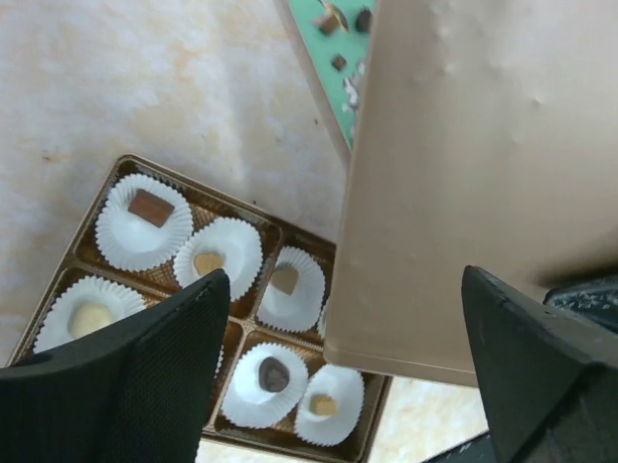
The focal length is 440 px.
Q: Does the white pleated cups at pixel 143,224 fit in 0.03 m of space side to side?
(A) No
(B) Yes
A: (A)
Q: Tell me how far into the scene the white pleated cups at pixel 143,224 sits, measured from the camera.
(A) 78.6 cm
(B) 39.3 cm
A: (B)
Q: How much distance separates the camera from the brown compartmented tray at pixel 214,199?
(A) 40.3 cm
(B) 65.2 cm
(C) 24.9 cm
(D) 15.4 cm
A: (A)
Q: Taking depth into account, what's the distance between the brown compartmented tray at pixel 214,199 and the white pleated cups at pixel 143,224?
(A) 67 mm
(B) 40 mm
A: (A)
